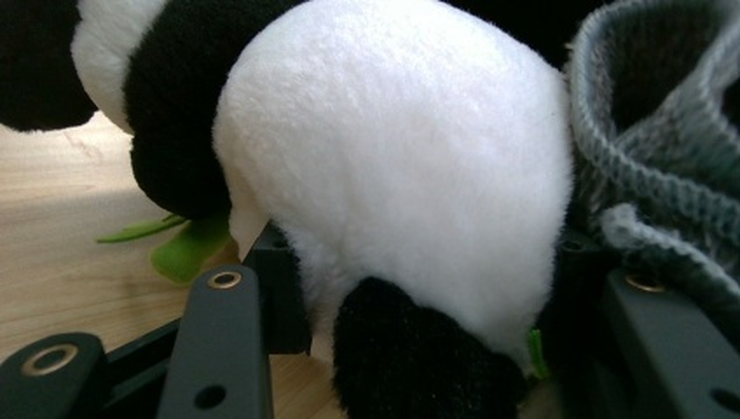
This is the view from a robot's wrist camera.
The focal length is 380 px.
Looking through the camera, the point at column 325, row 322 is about 84 millimeters away.
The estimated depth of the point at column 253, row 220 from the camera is 93 millimeters.
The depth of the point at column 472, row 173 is 73 millimeters.
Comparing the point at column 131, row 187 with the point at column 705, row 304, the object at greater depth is the point at column 131, row 187.
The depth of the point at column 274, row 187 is 80 millimeters.
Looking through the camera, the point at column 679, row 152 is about 79 millimeters away.
